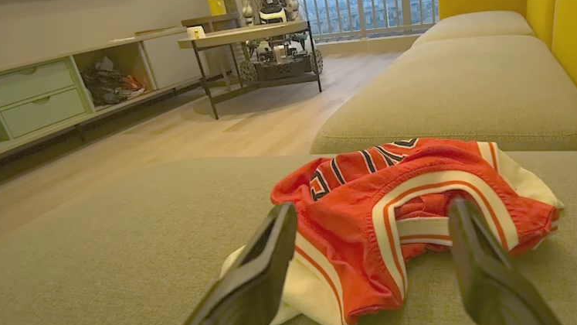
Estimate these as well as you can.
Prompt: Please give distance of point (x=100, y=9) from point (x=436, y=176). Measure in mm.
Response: About 3105 millimetres, straight-line.

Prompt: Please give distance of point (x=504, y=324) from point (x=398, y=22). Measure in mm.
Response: About 4338 millimetres, straight-line.

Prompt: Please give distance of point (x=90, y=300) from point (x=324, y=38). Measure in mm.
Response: About 4399 millimetres, straight-line.

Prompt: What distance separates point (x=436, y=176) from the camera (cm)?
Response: Roughly 29.3 centimetres from the viewpoint.

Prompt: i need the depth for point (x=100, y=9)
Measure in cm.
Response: Looks like 288.6 centimetres.

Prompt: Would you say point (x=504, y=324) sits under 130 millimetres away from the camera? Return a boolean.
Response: True

